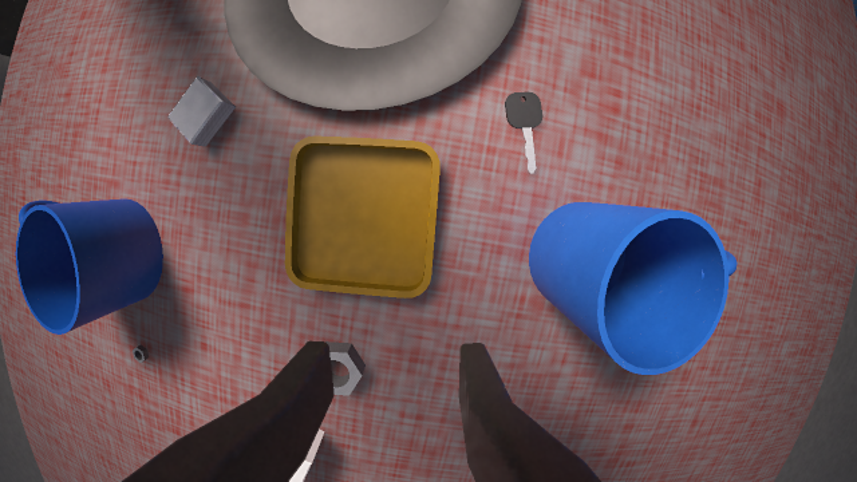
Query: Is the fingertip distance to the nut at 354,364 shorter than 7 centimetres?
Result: no
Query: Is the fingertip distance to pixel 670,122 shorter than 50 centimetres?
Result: yes
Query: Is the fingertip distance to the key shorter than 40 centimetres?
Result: yes
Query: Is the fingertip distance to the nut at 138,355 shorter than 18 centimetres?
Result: no
